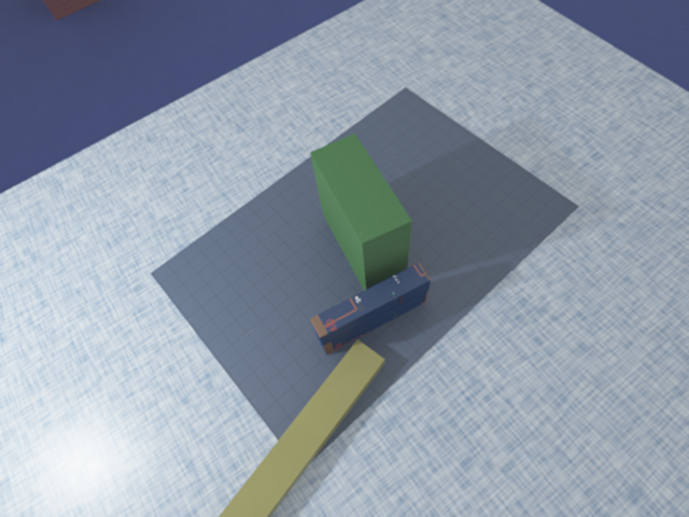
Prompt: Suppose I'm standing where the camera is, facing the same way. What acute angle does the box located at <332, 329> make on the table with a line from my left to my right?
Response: 28°.

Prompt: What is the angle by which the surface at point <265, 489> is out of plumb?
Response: 90°.

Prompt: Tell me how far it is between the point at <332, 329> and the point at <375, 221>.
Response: 11.1 cm.

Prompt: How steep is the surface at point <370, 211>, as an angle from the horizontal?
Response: 0°.

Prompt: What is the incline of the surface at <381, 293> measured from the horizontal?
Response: 0°.

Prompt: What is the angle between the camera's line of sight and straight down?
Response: 28°.

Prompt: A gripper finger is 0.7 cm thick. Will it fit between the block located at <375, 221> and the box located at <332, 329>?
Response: Yes.

